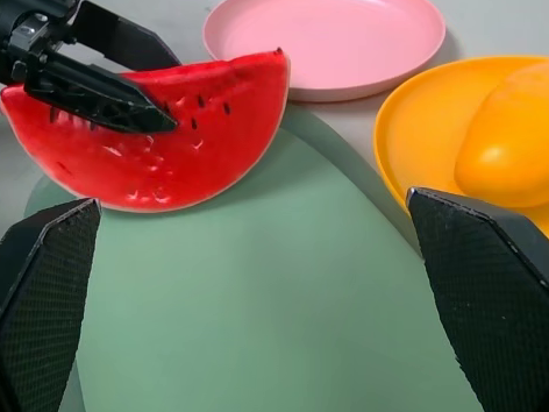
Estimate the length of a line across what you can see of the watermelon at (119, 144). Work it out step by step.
Real size ~ 13.8 cm
Opposite edges: (31, 156), (279, 123)
Apparent size = sqrt((279 - 31)**2 + (156 - 123)**2) = 250 px
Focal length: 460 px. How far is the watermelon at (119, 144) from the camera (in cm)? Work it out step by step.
Distance from the camera = focal length * real size / apparent size = 460 * 13.8 / 250 = 25.4 cm
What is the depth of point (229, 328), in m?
0.217
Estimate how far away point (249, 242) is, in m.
0.251
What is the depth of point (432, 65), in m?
0.343
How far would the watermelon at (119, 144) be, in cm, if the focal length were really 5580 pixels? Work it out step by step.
Distance from the camera = focal length * real size / apparent size = 5580 * 13.8 / 250 = 308.0 cm
